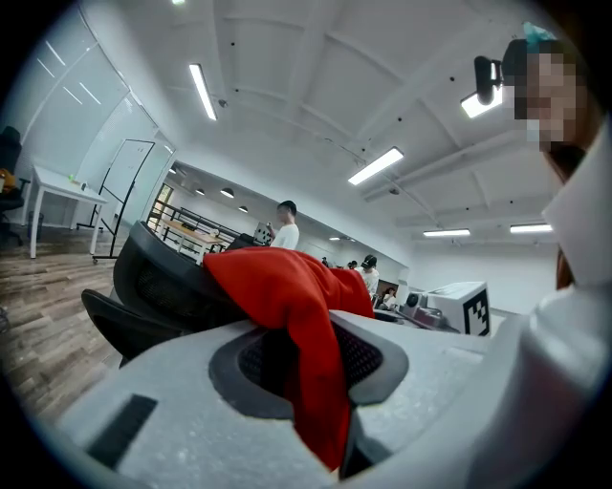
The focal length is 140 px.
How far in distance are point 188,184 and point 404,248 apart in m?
10.049

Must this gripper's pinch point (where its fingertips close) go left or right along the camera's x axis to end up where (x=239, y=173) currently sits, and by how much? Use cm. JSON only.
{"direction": "left", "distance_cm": 178.0}

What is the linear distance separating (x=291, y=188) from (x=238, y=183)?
1.408 metres

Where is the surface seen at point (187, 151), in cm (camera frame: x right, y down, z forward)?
(-334.2, -254.7, 299.3)

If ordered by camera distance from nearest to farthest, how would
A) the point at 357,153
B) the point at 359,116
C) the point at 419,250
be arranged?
the point at 359,116 < the point at 357,153 < the point at 419,250

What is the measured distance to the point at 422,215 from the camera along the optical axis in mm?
3829

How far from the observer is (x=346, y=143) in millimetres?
2944

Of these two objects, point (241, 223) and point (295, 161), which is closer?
point (295, 161)

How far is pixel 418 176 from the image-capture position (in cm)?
258.4

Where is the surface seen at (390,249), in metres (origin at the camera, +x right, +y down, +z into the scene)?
(2.998, 0.303, 4.712)

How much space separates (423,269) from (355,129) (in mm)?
5167

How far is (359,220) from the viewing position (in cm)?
438.0

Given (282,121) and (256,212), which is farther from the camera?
(256,212)

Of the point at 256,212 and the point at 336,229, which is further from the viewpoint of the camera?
the point at 256,212

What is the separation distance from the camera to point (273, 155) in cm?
366.2

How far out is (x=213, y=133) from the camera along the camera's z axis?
317.7cm

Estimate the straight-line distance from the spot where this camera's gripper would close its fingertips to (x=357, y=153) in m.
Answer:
3.893

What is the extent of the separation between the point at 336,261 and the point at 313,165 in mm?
4009

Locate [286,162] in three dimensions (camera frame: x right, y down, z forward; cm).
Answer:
(-56.4, -222.3, 376.7)

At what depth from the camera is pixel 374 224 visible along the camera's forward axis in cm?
453.6

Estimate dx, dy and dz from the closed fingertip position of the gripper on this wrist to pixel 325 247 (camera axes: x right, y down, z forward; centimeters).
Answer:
(81.2, 22.7, 599.6)

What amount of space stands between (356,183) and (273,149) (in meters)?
2.610

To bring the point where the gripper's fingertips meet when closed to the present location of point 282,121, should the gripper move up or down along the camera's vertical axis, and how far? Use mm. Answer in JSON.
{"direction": "up", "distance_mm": 2930}

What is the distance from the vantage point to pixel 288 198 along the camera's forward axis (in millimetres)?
3793

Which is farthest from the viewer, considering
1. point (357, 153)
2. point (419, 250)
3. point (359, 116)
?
point (419, 250)

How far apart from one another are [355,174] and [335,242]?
12.433 ft

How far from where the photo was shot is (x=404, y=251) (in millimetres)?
4899
